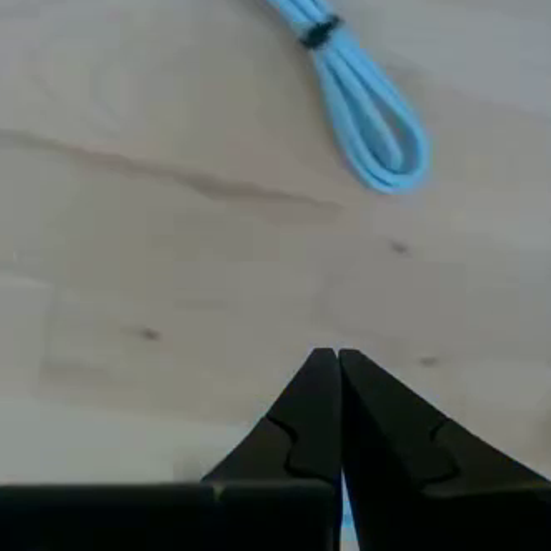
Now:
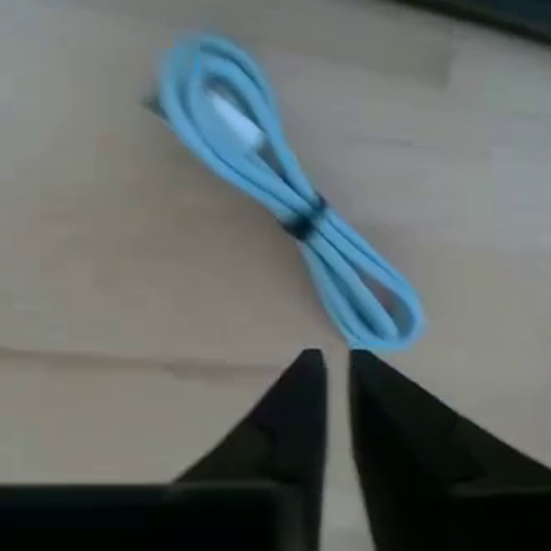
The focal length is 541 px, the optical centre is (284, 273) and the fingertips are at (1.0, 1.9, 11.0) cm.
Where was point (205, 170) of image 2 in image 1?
out of view
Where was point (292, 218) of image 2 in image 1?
[307, 23]
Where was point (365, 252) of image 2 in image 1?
[376, 74]
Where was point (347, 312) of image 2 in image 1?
[356, 137]
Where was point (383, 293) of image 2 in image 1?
[393, 120]
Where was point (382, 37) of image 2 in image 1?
out of view
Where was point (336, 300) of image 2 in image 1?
[346, 123]
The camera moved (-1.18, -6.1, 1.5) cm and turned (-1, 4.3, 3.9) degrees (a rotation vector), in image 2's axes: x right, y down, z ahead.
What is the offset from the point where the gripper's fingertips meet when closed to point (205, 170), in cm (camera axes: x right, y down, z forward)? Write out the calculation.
In image 1: out of view, so can't triangulate
Estimated depth ~ 14.9 cm
Right of the camera = (x - centre x) * depth / focal length = (205 - 284) * 14.9 / 541 = -2.2 cm
Down from the camera = (y - centre y) * depth / focal length = (170 - 273) * 14.9 / 541 = -2.8 cm
Offset = (right, down, depth) - fingertips = (-2.2, -2.8, 14.9) - (1.0, 1.9, 11.0) = (-3.2, -4.7, 3.9) cm
Would closing now pinch that exact spot? no
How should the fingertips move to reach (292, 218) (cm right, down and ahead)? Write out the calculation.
In image 1: (307, 23)
Lens distortion: small
Without the rotation = (307, 23) rotated by (1, -4.3, -3.9) degrees = (249, 12)
Shift in y = 12 - 218 = -206 px
Pixels from centre = 12 - 273 = -261 px
Depth = (focal length * move down - pixels from centre * move ahead) / shift = (541 * (-6.1) - (-261) * 1.5) / (-206) = (-3300.1 - (-391.5)) / (-206) = -2908.6 / (-206) = 14.1 cm
Right of the camera = (x - centre x) * depth / focal length = (292 - 284) * 14.1 / 541 = 0.2 cm
Down from the camera = (y - centre y) * depth / focal length = (218 - 273) * 14.1 / 541 = -1.4 cm
Offset = (right, down, depth) - fingertips = (0.2, -1.4, 14.1) - (1.0, 1.9, 11.0) = (-0.8, -3.3, 3.1) cm
Would closing now pinch that exact spot? no
